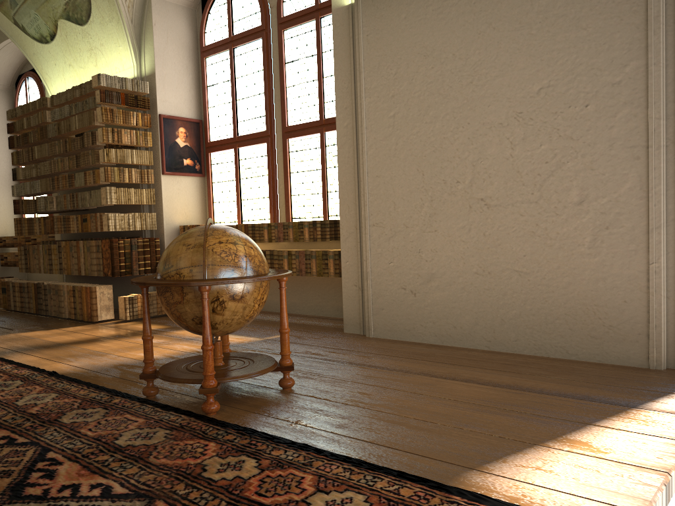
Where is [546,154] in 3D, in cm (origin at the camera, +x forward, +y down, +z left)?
(552, -104, -198)

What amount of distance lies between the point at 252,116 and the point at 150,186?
83.9 inches

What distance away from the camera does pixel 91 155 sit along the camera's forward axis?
9243 millimetres

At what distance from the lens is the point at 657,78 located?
4884 mm

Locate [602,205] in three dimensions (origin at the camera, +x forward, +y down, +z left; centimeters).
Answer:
(523, -53, -238)

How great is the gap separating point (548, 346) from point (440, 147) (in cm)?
233

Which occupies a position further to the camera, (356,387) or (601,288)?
(601,288)

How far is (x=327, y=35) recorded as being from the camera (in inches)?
330

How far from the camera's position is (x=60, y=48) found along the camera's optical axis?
1089cm

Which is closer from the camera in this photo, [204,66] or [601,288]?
[601,288]

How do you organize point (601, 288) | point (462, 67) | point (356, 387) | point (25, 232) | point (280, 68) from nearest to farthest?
1. point (356, 387)
2. point (601, 288)
3. point (462, 67)
4. point (280, 68)
5. point (25, 232)

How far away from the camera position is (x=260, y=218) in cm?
956

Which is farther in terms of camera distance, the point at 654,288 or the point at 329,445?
the point at 654,288

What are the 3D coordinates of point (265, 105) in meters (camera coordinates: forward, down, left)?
(9.21, -2.52, 1.13)

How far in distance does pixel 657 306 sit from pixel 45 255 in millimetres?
9852

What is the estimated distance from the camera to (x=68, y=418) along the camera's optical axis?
4.19 metres

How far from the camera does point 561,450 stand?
335 cm

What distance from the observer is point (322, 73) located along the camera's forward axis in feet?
27.6

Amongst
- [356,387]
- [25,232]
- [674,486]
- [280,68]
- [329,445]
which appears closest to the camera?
[674,486]

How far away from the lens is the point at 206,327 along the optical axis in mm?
4205

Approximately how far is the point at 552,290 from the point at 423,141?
6.88ft

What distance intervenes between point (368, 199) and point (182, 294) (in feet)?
10.3

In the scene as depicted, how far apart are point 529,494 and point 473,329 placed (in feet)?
11.1
